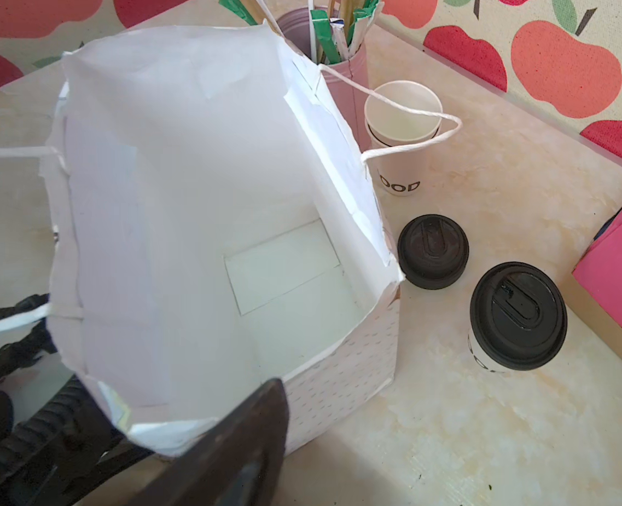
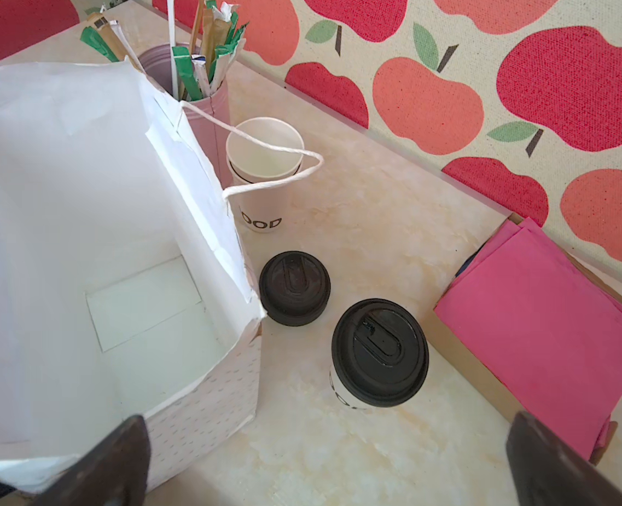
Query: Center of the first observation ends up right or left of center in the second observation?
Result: Left
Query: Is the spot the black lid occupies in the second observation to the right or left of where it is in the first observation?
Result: Left
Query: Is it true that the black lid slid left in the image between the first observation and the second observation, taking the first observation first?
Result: Yes
